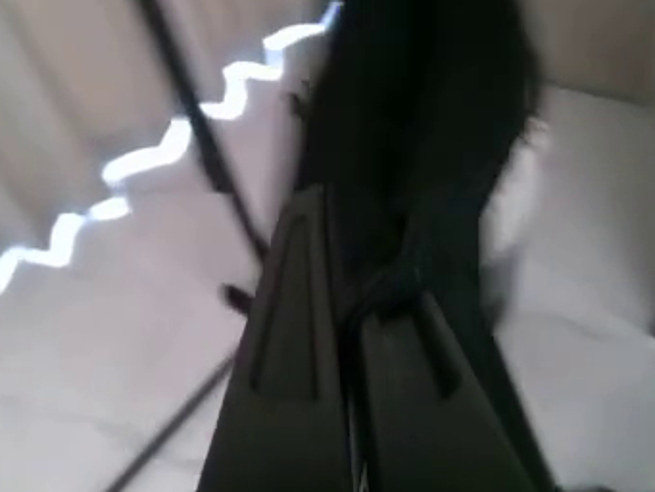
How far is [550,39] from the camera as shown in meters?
1.48

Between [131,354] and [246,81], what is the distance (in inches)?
34.38

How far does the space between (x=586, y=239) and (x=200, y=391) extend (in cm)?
79.4

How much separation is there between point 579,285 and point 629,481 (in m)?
0.35

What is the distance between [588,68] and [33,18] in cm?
123.0

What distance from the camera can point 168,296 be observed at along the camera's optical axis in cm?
133.1

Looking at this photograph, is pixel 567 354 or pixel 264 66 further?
pixel 264 66

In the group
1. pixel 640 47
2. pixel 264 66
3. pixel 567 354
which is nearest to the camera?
pixel 567 354

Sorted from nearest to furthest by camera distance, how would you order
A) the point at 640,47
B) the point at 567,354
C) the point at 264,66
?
1. the point at 567,354
2. the point at 640,47
3. the point at 264,66

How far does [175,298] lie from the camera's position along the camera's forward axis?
132.7 cm

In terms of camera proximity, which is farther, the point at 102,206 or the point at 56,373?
the point at 102,206

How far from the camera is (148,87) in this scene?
157.4 cm

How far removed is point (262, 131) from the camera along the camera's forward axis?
1.62 m

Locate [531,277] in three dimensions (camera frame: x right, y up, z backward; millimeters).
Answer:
(376, -59, -1214)

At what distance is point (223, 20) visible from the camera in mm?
1662

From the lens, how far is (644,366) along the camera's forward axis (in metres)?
1.07

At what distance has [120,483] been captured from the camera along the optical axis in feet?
3.55

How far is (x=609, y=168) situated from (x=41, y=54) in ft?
4.05

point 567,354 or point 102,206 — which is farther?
point 102,206

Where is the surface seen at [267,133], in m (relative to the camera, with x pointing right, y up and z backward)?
(-0.161, 0.293, -1.614)

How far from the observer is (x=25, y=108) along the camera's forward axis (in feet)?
4.27

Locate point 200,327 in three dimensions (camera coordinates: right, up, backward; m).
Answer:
(-0.265, -0.168, -1.271)

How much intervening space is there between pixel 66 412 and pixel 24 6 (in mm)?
824
